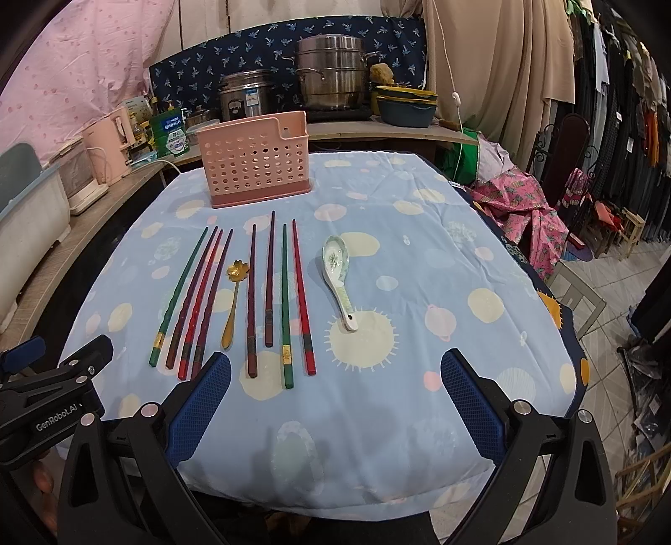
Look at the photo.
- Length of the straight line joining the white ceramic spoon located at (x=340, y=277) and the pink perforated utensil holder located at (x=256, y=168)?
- Looks like 10.1 inches.
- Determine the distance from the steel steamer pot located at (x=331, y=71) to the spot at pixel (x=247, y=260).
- The distance is about 32.6 inches.
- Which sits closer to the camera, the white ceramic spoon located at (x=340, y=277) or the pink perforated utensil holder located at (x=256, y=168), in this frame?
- The white ceramic spoon is the nearer one.
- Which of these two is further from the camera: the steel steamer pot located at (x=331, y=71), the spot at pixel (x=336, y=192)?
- My answer is the steel steamer pot located at (x=331, y=71).
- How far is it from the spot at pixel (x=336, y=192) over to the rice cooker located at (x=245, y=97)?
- About 30.6 inches, straight-line.
